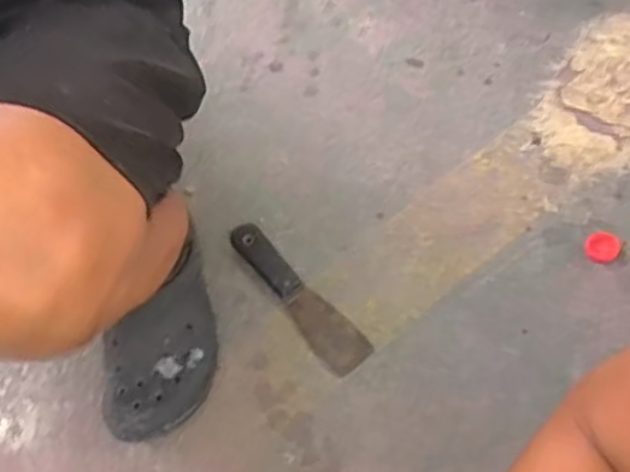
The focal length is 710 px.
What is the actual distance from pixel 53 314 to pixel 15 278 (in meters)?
0.027

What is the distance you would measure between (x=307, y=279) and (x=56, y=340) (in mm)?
432

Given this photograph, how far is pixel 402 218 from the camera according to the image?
79.4 centimetres

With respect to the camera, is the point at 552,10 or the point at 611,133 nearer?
the point at 611,133

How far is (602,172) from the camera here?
2.657ft

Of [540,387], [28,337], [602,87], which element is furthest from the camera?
[602,87]

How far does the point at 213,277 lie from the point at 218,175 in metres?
0.126

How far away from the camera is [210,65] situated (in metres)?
0.882

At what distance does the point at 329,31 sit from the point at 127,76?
20.09 inches

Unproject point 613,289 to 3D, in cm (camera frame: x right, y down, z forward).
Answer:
(31.6, 5.7, 74.1)

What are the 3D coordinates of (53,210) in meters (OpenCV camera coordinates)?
(-0.115, -0.011, 0.321)

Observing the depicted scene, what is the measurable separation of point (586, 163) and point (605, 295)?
16.5 cm

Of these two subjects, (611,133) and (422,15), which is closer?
(611,133)

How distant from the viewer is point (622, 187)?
804 millimetres

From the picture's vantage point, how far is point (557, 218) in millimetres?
784

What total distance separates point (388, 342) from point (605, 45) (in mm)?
491

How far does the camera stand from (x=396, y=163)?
825 mm

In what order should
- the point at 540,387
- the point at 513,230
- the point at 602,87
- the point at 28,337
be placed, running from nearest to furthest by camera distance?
the point at 28,337, the point at 540,387, the point at 513,230, the point at 602,87

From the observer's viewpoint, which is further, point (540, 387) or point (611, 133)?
point (611, 133)

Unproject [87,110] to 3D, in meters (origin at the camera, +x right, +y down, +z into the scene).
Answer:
(-0.115, -0.064, 0.369)

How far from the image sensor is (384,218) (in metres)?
0.794

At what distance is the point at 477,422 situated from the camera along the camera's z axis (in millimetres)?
682

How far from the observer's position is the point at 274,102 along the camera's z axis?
0.863 meters
